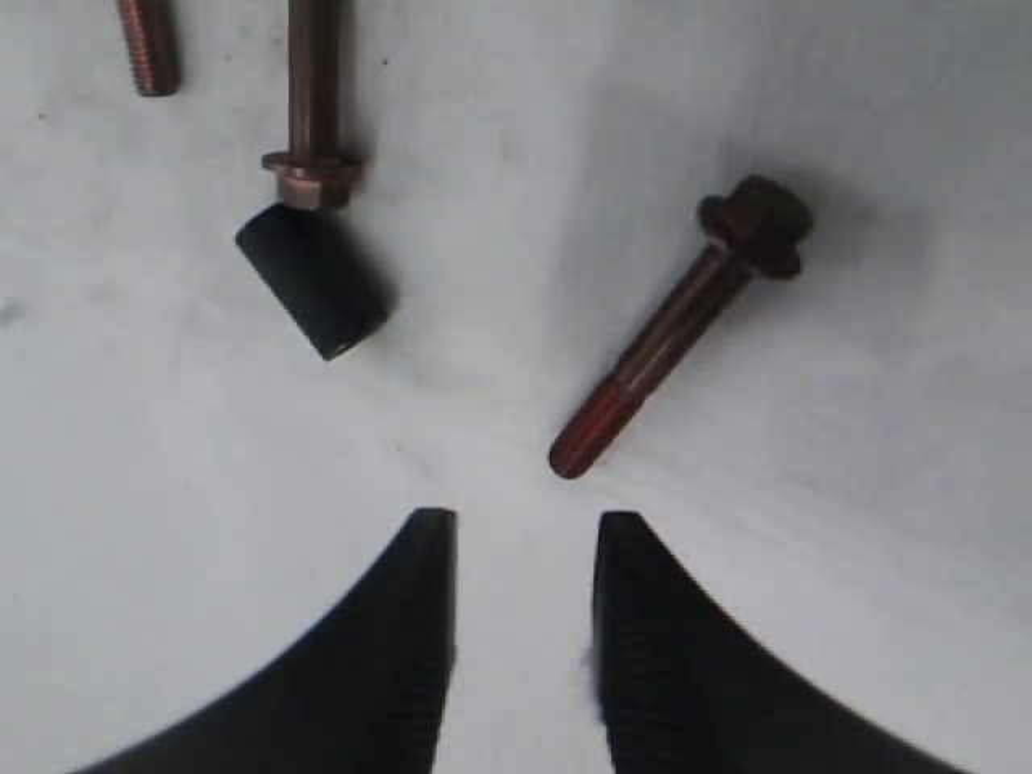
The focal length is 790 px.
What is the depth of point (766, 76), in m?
0.131
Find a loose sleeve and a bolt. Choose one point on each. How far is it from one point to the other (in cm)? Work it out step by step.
Loose sleeve: at (315, 282), depth ≈ 16.7 cm
Bolt: at (678, 331), depth ≈ 14.2 cm
Difference across the image ≈ 7.2 cm
Depth difference = 16.7 - 14.2 = 2.5 cm
Total distance = √(difference across the image² + depth difference²) = √(7.2² + 2.5²) = 7.6 cm
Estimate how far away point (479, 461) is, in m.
0.186
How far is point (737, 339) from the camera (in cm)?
15.0
